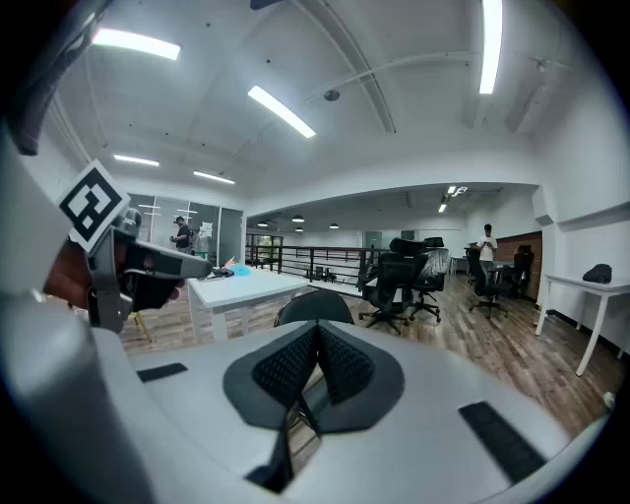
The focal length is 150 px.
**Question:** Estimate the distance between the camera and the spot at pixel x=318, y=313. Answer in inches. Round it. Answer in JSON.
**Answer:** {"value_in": 23}

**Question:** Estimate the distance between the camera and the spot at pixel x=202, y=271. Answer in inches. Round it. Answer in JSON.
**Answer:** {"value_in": 6}

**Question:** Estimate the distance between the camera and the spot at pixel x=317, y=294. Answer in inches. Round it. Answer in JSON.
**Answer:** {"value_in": 25}

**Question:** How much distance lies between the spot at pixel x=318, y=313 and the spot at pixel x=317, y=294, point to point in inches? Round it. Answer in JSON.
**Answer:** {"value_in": 3}

